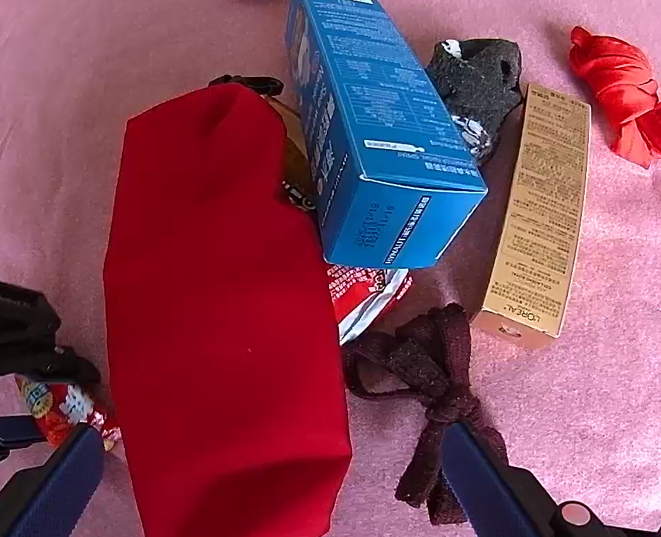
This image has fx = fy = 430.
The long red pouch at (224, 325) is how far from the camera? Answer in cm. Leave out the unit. 15.2
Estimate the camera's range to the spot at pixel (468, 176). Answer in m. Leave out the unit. 0.135
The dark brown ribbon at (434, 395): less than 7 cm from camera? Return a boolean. False
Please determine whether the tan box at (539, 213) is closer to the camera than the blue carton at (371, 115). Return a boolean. False
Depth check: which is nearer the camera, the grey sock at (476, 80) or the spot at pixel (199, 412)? spot at pixel (199, 412)
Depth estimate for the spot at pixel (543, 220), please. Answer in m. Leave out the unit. 0.170
